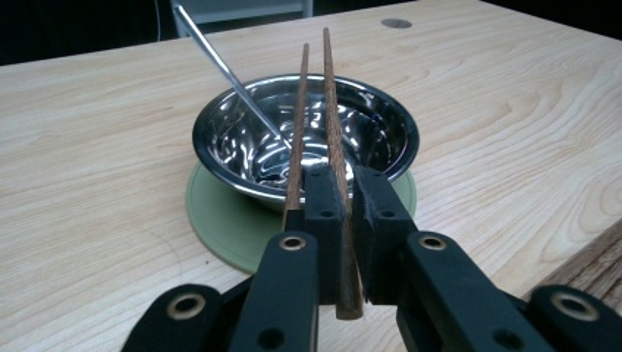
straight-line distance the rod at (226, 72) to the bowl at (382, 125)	11.6 cm
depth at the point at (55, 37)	148.7 cm
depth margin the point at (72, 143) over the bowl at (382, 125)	3.8 cm
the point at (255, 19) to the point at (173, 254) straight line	188.5 cm
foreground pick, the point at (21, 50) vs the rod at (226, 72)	The rod at (226, 72)
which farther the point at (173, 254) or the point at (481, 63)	The point at (481, 63)
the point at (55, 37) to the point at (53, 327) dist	186.5 cm
